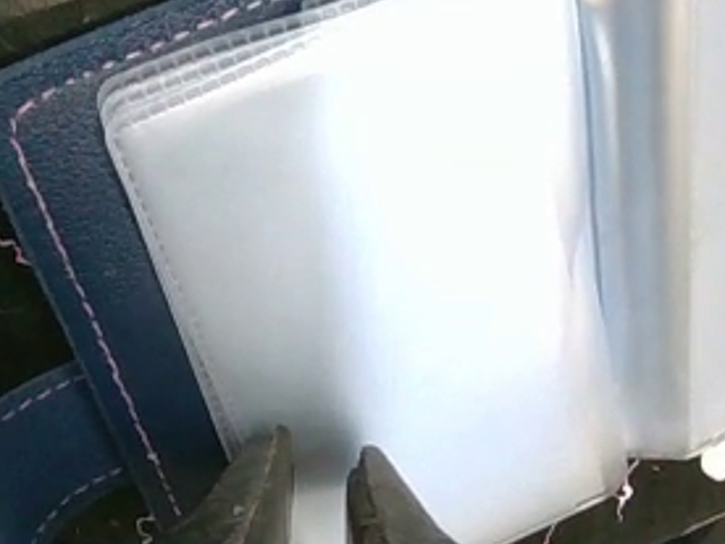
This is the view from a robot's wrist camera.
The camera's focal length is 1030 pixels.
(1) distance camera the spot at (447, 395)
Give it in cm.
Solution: 15.3 centimetres
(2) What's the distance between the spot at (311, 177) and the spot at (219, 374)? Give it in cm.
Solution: 2.9 centimetres
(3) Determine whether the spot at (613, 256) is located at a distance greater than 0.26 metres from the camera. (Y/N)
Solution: N
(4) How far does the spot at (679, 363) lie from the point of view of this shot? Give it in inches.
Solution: 6.6 inches
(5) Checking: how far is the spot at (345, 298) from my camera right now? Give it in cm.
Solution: 13.7 centimetres
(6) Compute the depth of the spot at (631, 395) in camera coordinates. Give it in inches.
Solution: 6.8 inches
